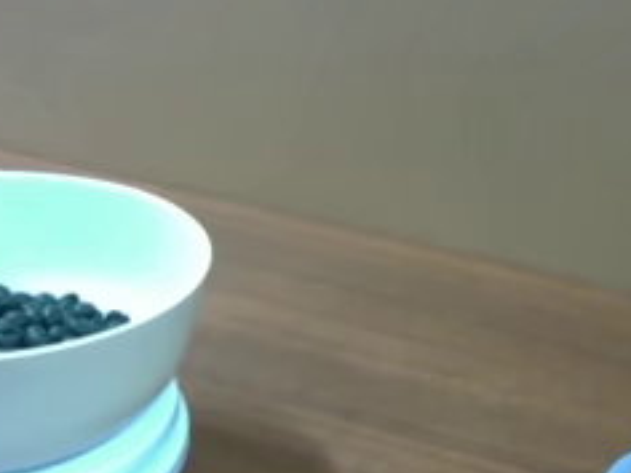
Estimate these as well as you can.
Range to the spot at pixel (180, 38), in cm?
67.9

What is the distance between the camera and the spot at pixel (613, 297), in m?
0.598

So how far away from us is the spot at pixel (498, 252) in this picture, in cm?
63.6

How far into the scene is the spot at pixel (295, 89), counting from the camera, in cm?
65.5

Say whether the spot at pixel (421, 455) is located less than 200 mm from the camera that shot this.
no

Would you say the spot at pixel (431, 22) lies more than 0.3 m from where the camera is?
yes

